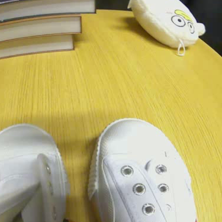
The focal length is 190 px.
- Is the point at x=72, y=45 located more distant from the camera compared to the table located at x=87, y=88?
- yep
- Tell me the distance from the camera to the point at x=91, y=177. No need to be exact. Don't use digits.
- sixteen centimetres
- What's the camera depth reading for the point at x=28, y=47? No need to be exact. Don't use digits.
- thirty-one centimetres
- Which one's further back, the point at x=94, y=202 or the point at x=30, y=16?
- the point at x=30, y=16
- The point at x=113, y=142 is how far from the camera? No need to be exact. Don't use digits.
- seventeen centimetres
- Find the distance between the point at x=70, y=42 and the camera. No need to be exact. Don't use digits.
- thirty-three centimetres
